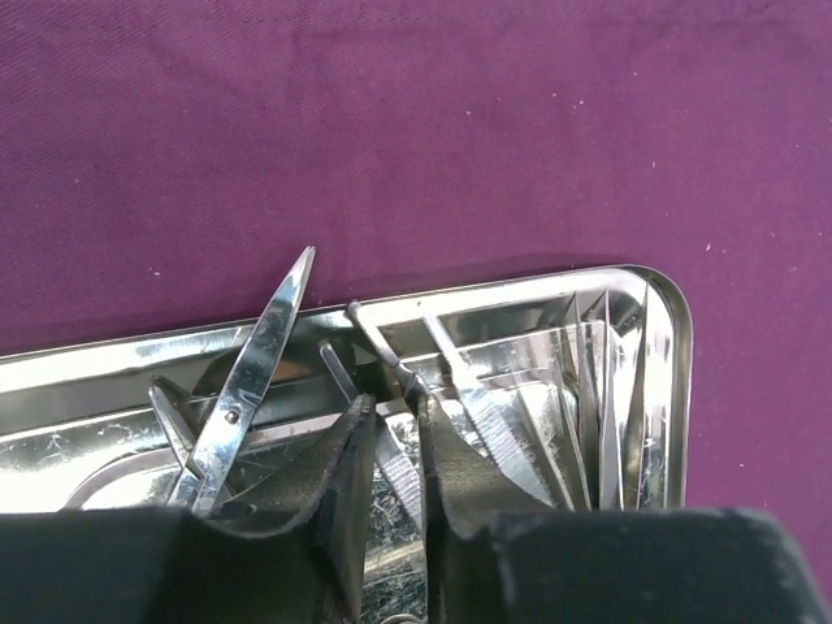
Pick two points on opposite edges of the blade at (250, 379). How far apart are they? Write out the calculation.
Actual size ~ 1.1 cm
Endpoints: (231, 370), (267, 388)
Size in pixels = sqrt((267 - 231)**2 + (388 - 370)**2) = 40 px
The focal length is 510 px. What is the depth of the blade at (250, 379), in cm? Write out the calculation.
Depth = focal length * actual size / size in pixels = 510 * 1.1 / 40 = 14.0 cm
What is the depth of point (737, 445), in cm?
22.3
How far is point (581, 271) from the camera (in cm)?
17.1
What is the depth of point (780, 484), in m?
0.239
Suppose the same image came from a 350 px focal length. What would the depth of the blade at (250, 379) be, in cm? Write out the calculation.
Depth = focal length * actual size / size in pixels = 350 * 1.1 / 40 = 9.6 cm
